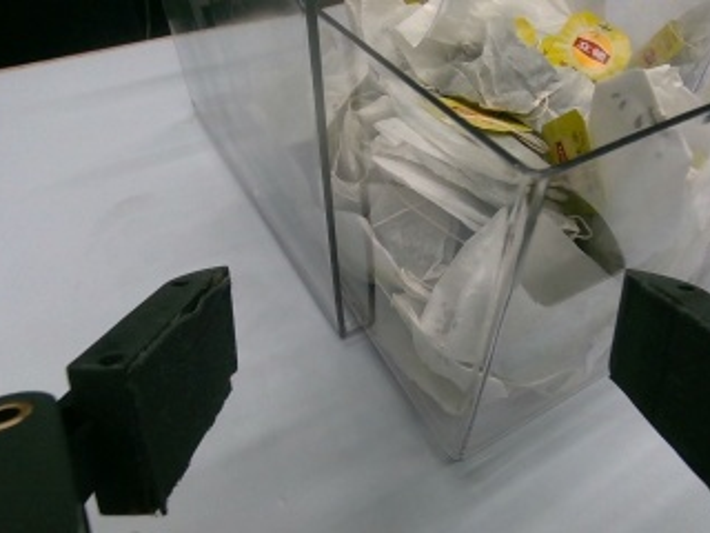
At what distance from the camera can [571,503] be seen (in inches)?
5.09

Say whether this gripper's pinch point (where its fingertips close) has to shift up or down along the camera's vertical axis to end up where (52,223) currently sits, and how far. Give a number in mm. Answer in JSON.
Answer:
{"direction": "up", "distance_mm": 27}

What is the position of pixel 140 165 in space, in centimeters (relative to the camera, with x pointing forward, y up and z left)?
(24.6, 5.1, 10.7)

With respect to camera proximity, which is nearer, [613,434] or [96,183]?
[613,434]

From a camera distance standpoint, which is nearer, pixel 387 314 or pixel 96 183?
pixel 387 314

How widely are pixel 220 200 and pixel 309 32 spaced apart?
14.2cm

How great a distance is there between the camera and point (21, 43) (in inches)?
56.31

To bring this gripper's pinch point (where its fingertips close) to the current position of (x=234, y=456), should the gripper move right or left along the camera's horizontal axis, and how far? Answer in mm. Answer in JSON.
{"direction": "left", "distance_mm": 50}

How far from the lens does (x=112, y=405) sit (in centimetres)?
6.4

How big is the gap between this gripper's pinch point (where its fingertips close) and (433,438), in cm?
5.5

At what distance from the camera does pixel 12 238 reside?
211 mm

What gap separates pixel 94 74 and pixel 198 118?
101 millimetres

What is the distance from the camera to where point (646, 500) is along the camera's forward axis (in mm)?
128

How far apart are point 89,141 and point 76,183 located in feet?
0.127

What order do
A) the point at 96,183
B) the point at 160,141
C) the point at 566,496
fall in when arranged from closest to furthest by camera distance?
the point at 566,496
the point at 96,183
the point at 160,141

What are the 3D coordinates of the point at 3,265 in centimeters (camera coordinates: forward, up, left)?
(20.1, 0.0, 14.3)

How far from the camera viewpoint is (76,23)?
4.514 ft

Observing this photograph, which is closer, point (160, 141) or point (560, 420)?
point (560, 420)

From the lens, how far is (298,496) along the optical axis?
134 millimetres

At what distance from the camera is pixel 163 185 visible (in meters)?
0.234

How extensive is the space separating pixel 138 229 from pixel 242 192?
0.158 ft

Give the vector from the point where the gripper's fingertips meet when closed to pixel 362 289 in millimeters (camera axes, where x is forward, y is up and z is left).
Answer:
(37, 0, 12)

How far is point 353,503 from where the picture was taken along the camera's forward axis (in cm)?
13.2

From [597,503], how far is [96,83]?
34.3 cm

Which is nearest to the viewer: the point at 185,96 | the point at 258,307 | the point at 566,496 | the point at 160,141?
the point at 566,496

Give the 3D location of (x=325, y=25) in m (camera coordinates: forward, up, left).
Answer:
(0.090, 0.045, 0.006)
